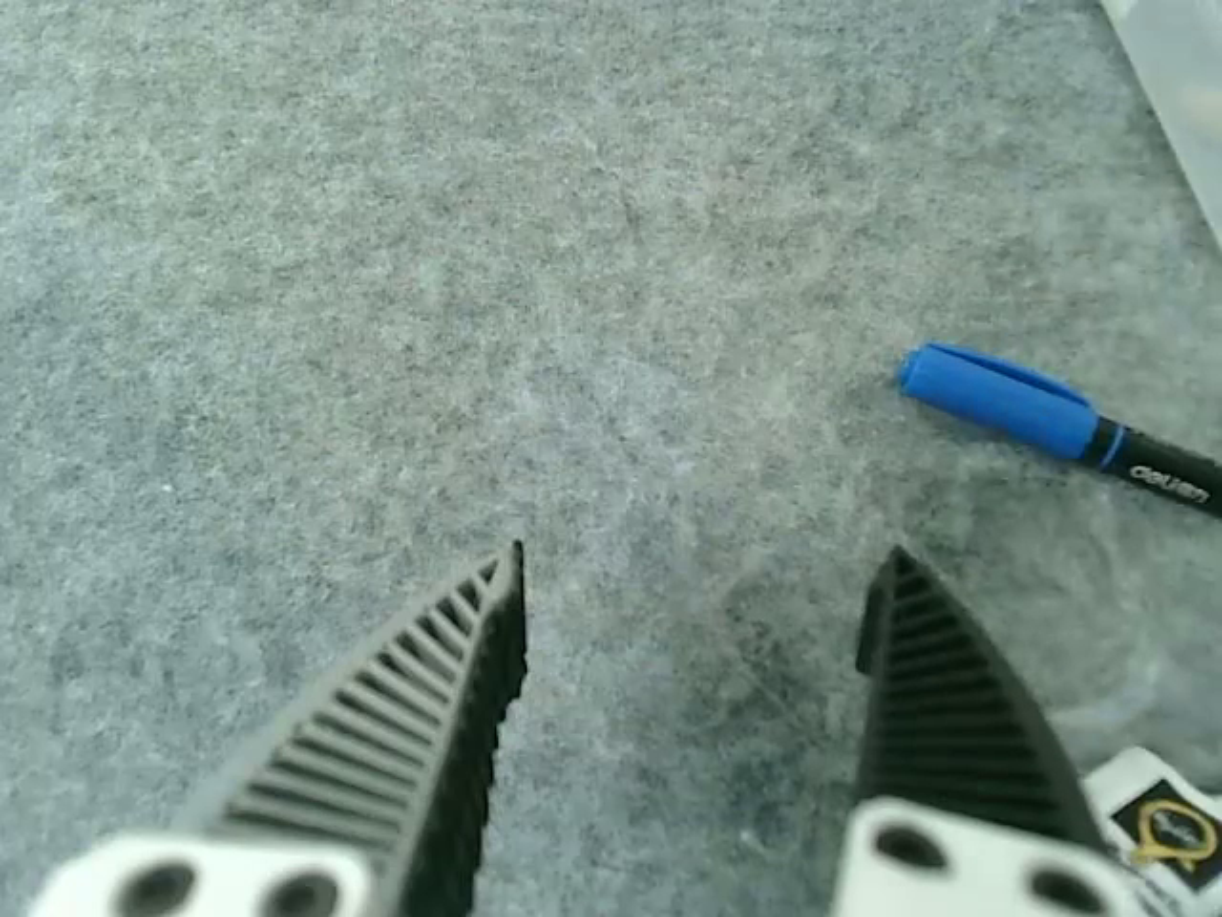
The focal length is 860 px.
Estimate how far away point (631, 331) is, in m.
0.195
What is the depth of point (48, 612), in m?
0.183
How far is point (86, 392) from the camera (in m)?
0.202
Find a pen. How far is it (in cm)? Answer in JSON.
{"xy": [986, 390], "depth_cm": 17.7}
